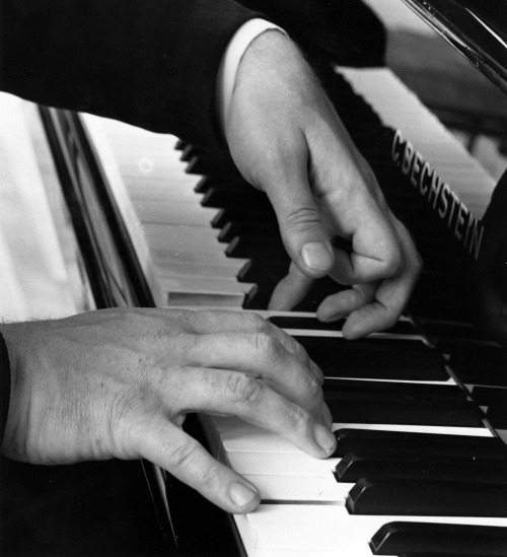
the white shirt cuff depth value ... 83.7 centimetres
the point at <275, 284> z-depth ... 82.4 centimetres
distance camera to the black piano key seen at <375, 359> ... 76.8 centimetres
lens-to-gold lettering on piano distance ... 76.1 centimetres
the point at <266, 36> depth (from camera) ... 83.4 centimetres
